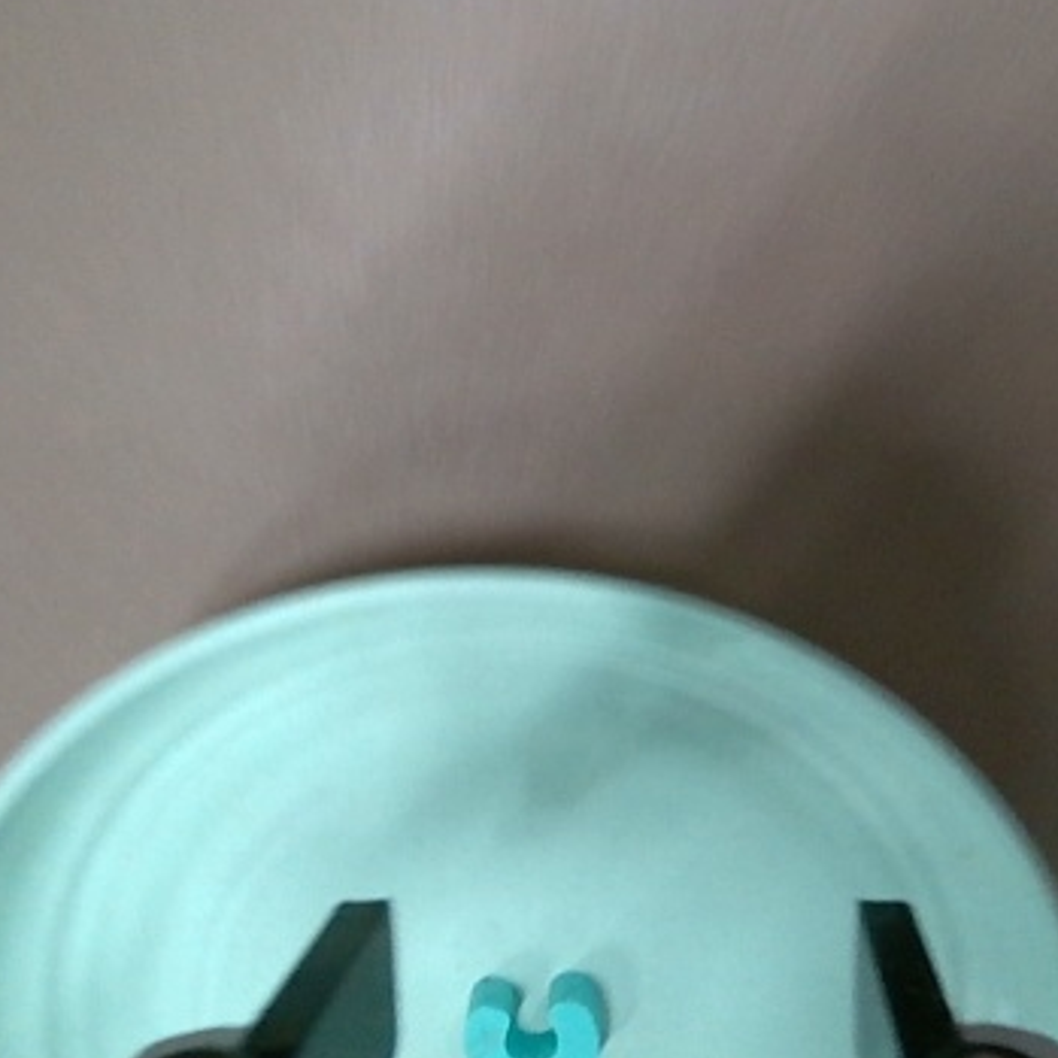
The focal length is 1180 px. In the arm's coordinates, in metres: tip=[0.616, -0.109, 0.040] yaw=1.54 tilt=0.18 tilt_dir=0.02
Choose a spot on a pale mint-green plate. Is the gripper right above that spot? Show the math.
Pale mint-green plate: at (616, 783)
Spot straight below the gripper: (634, 820)
Error right in the image ≈ -0.003 m
Error up in the image ≈ 0.007 m
Image right, in the arm's axes = (cos(yaw), sin(yaw)) = (cos(1.54), sin(1.54)) = (0.031, 1.000)
Image up, in the arm's axes = (-sin(yaw), cos(yaw)) = (-1.000, 0.031)
Move = error right * image right + error up * image up = -0.003 * (0.031, 1.000) + 0.007 * (-1.000, 0.031) = (-0.007, -0.003) m
Goal = tip + move = (0.616, -0.109) + (-0.007, -0.003) = (0.609, -0.112) m
Distance to move = sqrt((-0.007)^2 + (-0.003)^2) = 0.008 m
Lined up (within 0.02 m)? 0.008 < 0.02, so yes
